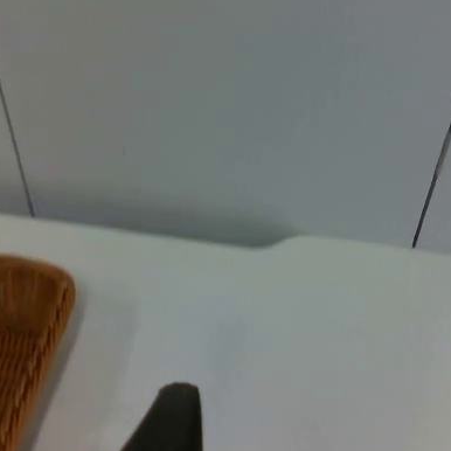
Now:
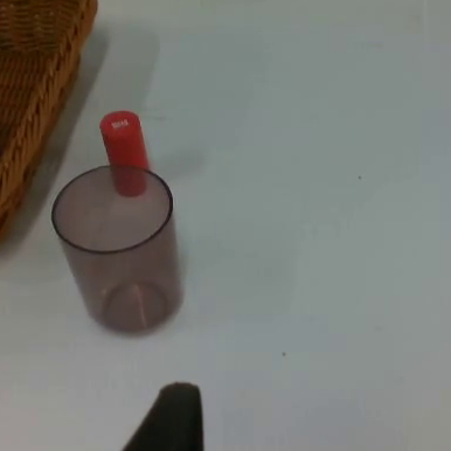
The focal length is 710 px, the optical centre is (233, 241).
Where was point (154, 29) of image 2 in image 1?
[134, 293]
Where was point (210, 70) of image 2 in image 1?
[189, 355]
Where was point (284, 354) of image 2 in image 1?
out of view
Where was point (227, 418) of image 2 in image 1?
out of view
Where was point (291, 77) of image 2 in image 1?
[273, 370]
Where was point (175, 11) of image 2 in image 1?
[157, 268]
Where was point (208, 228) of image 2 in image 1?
out of view
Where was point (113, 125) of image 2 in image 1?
out of view
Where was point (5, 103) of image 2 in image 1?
out of view
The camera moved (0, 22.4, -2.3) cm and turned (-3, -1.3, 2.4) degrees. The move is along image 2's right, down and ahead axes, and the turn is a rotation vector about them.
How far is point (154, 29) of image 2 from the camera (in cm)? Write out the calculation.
In image 1: (134, 293)
Lens distortion: small
Corrected for the turn = (134, 293) rotated by (3, 1.3, -2.4) degrees = (152, 259)
Shift in y = 259 − 29 = 230 px
Pixels from centre = 259 − 241 = 18 px
Depth = (focal length × move down − pixels from centre × move ahead) ÷ shift = (710 × 22.4 − 18 × (-2.3)) ÷ 230 = (15904 − (-41.4)) ÷ 230 = 15945.4 ÷ 230 = 69.3 cm
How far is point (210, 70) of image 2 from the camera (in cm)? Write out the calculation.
In image 1: (189, 355)
Lens distortion: small
Corrected for the turn = (189, 355) rotated by (3, 1.3, -2.4) degrees = (209, 318)
Shift in y = 318 − 70 = 248 px
Pixels from centre = 318 − 241 = 77 px
Depth = (focal length × move down − pixels from centre × move ahead) ÷ shift = (710 × 22.4 − 77 × (-2.3)) ÷ 248 = (15904 − (-177.1)) ÷ 248 = 16081.1 ÷ 248 = 64.8 cm
